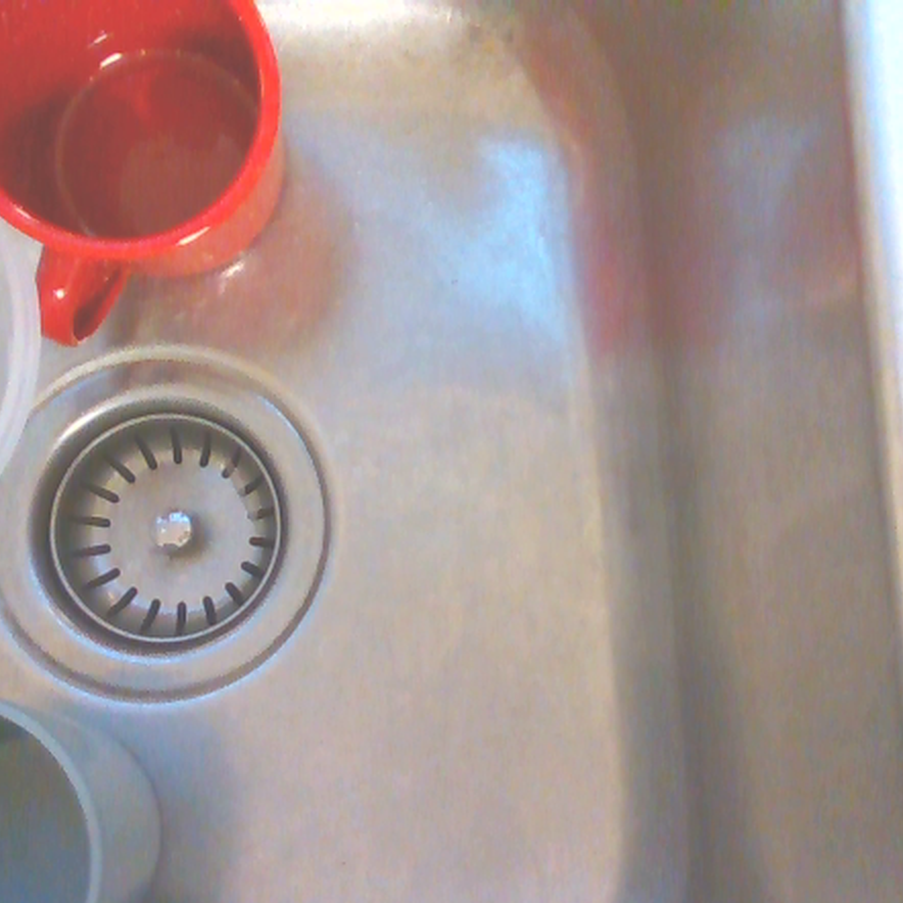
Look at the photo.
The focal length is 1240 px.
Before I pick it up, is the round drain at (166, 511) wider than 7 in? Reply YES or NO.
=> NO.
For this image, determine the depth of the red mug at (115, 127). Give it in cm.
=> It's 39.8 cm away.
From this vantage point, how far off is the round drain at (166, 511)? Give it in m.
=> Looks like 0.402 m.
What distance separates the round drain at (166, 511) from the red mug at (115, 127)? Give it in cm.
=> Looks like 12.4 cm.
